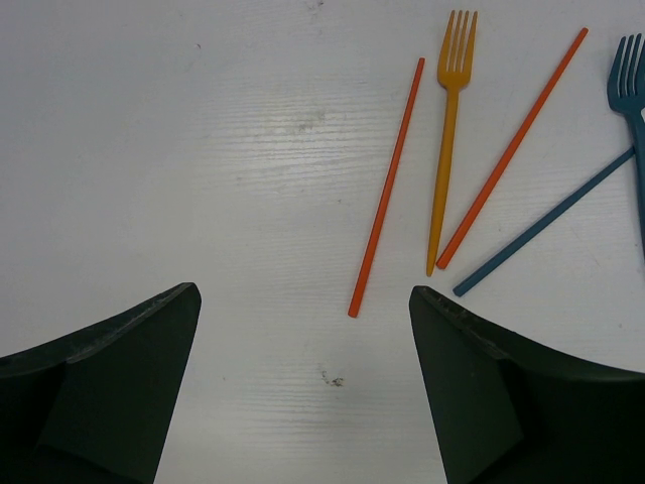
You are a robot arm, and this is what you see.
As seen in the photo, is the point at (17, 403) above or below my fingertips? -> The point at (17, 403) appears below the fingertips in the photo.
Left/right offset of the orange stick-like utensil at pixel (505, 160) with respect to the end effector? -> About 13.2 centimetres right, I think.
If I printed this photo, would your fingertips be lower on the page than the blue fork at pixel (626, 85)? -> Yes.
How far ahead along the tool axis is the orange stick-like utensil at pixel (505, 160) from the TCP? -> Around 13.5 centimetres to go.
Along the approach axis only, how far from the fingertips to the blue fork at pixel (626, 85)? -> 16.7 centimetres in the pointing direction.
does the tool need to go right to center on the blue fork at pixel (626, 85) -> Yes.
